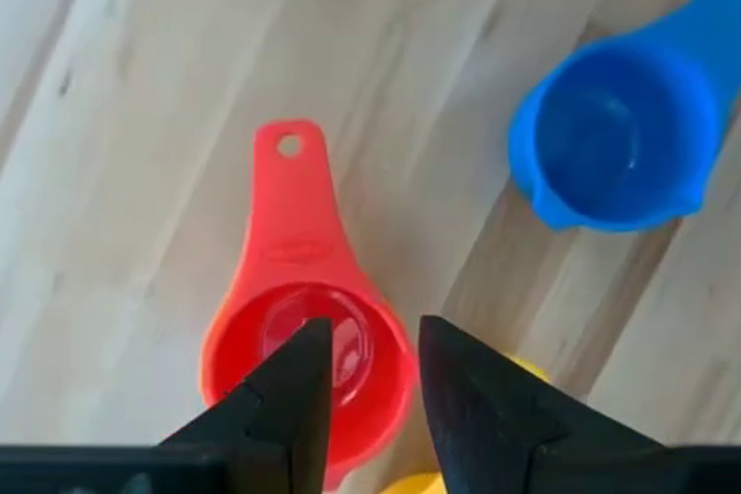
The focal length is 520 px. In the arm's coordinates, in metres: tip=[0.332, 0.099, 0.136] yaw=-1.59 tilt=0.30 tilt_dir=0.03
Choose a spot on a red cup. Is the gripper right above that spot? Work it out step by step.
Red cup: pixel (300, 281)
Going straight down, the gripper lands at: (364, 290)
Gap right in the image: about -0.025 m
Gap up in the image: about 0.004 m
Image right, in the arm's axes = (cos(yaw), sin(yaw)) = (cos(-1.59), sin(-1.59)) = (-0.019, -1.000)
Image up, in the arm's axes = (-sin(yaw), cos(yaw)) = (1.000, -0.019)
Move = gap right * image right + gap up * image up = -0.025 * (-0.019, -1.000) + 0.004 * (1.000, -0.019) = (0.004, 0.025) m
New position = tip + move = (0.332, 0.099) + (0.004, 0.025) = (0.336, 0.124) m
Distance to move = sqrt(0.004^2 + 0.025^2) = 0.025 m
Lined up (within 0.02 m)? 0.025 >= 0.02, so no
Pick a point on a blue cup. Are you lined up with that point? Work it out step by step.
Blue cup: pixel (616, 129)
Going straight down, the gripper lands at: (364, 290)
Gap right in the image: about 0.122 m
Gap up in the image: about 0.070 m
Image right, in the arm's axes = (cos(yaw), sin(yaw)) = (cos(-1.59), sin(-1.59)) = (-0.019, -1.000)
Image up, in the arm's axes = (-sin(yaw), cos(yaw)) = (1.000, -0.019)
Move = gap right * image right + gap up * image up = 0.122 * (-0.019, -1.000) + 0.070 * (1.000, -0.019) = (0.068, -0.123) m
New position = tip + move = (0.332, 0.099) + (0.068, -0.123) = (0.400, -0.024) m
Distance to move = sqrt(0.068^2 + (-0.123)^2) = 0.141 m
Lined up (within 0.02 m)? 0.141 >= 0.02, so no
